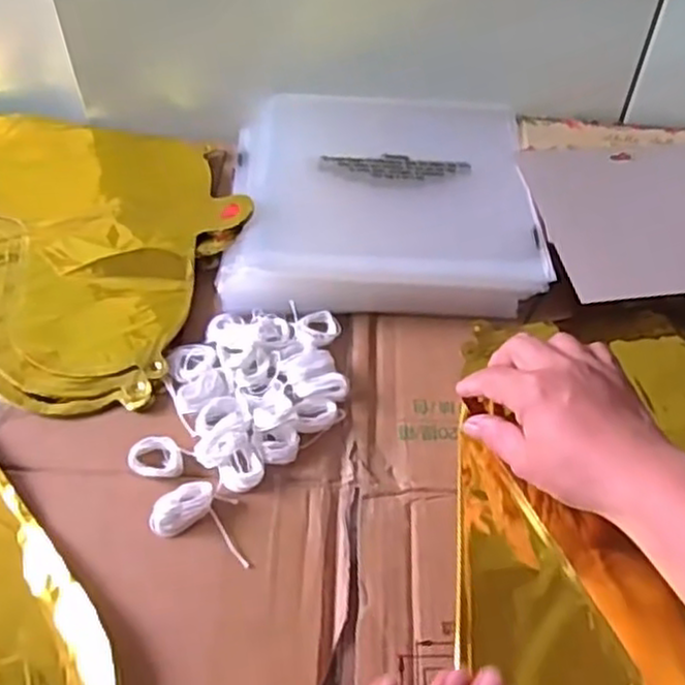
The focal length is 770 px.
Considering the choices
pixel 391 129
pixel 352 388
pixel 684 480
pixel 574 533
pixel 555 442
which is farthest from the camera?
pixel 391 129

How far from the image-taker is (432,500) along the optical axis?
0.442 meters

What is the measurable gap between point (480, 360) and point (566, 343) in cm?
7.5

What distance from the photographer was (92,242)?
56.7 centimetres

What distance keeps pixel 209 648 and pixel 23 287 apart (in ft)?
0.940

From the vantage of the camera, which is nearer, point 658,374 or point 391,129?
point 658,374

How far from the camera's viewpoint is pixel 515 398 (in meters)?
0.422

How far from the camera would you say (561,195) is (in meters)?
0.581

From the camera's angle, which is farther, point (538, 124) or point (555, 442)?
point (538, 124)

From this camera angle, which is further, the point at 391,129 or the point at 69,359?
the point at 391,129

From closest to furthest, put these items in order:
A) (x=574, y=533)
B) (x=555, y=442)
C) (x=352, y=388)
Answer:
(x=555, y=442) → (x=574, y=533) → (x=352, y=388)

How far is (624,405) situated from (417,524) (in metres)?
0.133

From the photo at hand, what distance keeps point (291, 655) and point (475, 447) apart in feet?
0.534

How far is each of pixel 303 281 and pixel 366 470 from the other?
13.7 centimetres

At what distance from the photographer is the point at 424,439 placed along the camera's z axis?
0.470 metres

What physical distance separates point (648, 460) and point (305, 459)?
0.649 ft

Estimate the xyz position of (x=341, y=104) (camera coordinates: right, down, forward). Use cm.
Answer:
(0.0, -20.3, 65.6)

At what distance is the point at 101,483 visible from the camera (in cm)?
45.0

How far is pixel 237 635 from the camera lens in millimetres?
394

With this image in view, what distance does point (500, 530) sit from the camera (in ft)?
1.401

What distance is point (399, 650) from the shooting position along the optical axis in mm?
391

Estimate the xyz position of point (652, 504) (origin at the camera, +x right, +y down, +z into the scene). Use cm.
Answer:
(14.9, 7.8, 35.9)

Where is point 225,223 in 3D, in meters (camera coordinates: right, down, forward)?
(-0.083, -0.085, 0.556)
